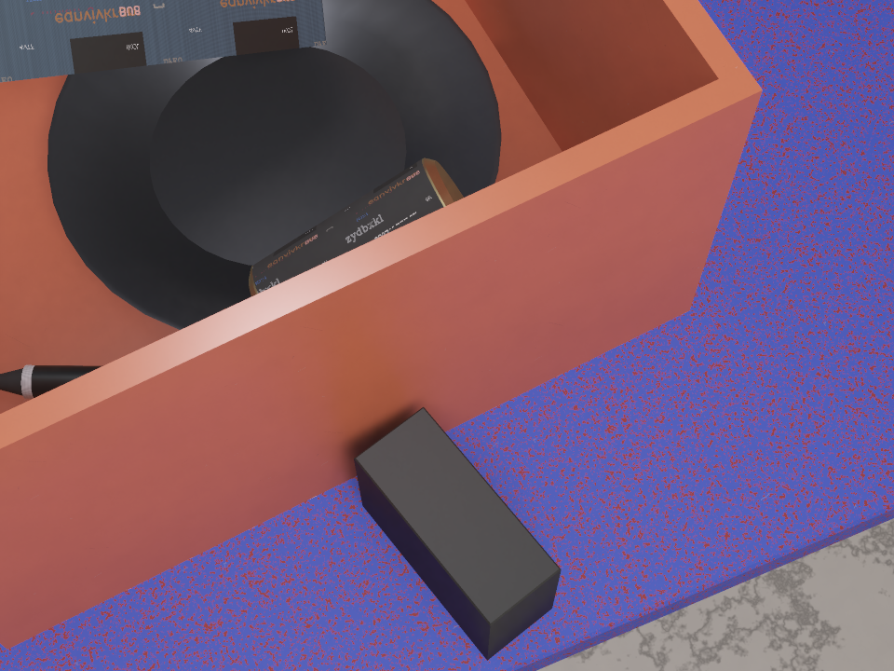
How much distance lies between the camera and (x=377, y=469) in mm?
727

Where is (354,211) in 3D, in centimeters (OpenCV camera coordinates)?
(-4.5, -6.1, 74.8)

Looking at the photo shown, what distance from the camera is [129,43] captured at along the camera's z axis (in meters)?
0.781

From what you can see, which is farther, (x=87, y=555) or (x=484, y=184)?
(x=484, y=184)

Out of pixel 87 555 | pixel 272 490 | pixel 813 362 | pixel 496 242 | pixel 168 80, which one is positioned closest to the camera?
pixel 496 242

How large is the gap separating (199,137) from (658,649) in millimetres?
890

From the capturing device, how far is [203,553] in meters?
0.789

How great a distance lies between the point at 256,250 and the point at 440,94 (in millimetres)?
140

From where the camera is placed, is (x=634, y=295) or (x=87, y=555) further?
(x=634, y=295)

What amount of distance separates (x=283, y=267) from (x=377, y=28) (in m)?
0.217

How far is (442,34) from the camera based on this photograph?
891 millimetres

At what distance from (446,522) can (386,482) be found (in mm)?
34

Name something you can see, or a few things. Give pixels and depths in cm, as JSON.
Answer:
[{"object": "box", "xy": [456, 532], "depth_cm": 71.4}]

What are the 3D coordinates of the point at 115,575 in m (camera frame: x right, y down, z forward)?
(-0.163, 0.118, 0.755)

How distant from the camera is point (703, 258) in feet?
2.566

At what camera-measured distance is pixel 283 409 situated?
2.234 ft

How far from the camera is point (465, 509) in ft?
2.356

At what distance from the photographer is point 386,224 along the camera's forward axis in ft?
2.405
